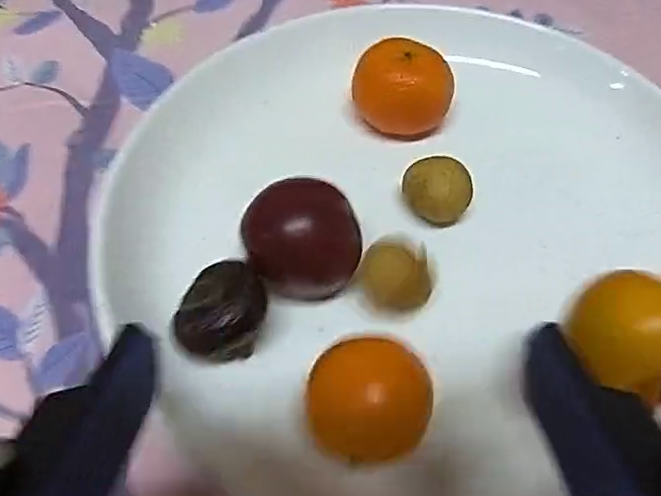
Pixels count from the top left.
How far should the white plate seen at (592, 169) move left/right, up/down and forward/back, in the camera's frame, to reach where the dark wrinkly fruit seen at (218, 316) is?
left by 15.2 centimetres; down by 4.7 centimetres; back by 7.9 centimetres

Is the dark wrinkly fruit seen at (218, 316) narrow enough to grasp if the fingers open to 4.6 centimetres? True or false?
true

